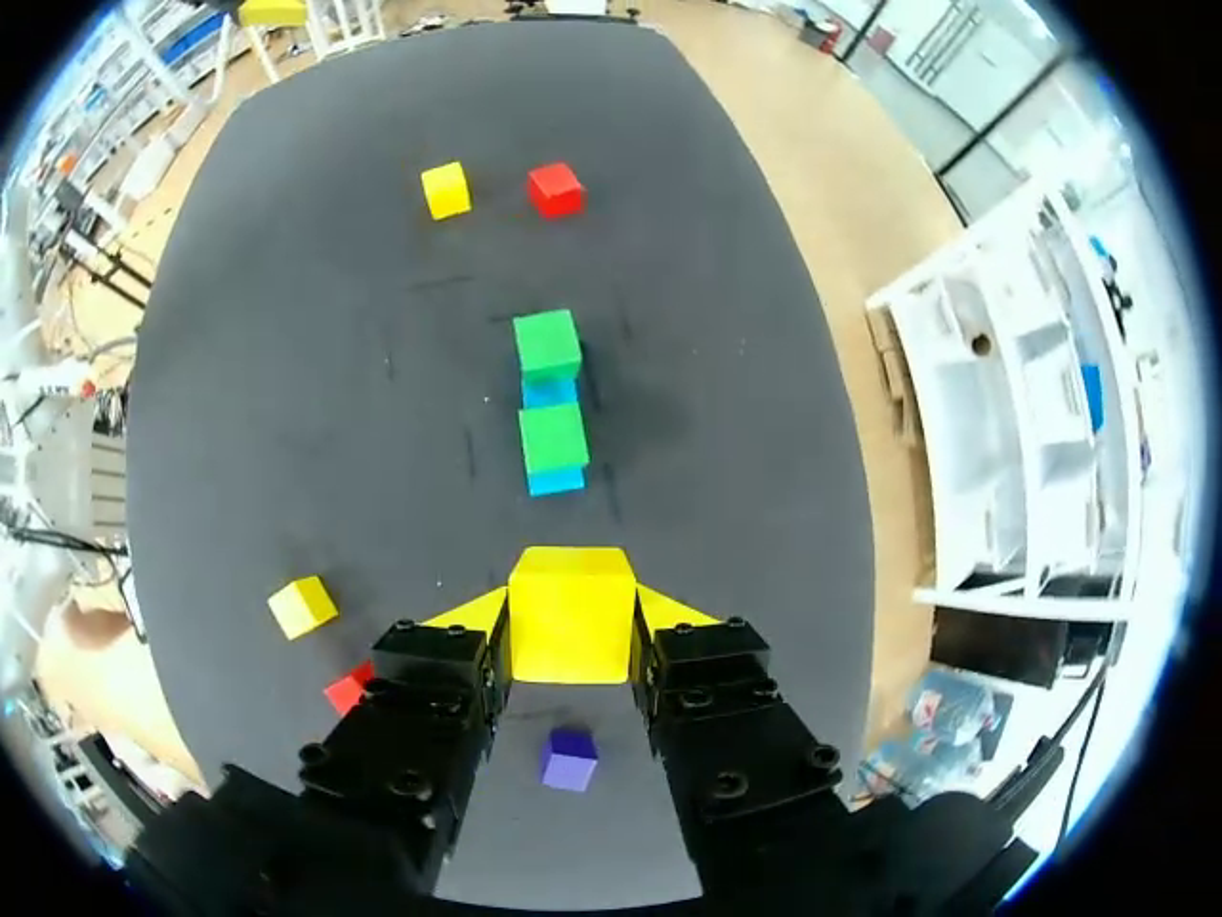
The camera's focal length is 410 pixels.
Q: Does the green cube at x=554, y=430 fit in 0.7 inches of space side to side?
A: no
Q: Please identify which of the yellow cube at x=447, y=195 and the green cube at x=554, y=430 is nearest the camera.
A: the green cube
